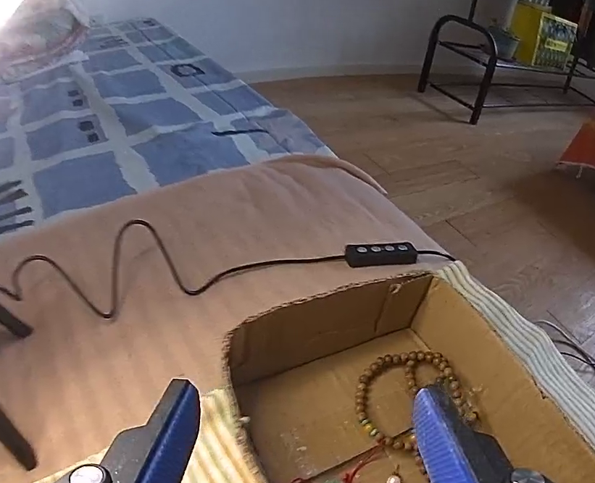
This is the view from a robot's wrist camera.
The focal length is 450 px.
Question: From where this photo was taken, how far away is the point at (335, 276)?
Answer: About 39.8 cm.

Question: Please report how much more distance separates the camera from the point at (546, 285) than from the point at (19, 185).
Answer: About 45.3 cm.

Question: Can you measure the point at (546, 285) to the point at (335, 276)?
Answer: About 77.9 cm.

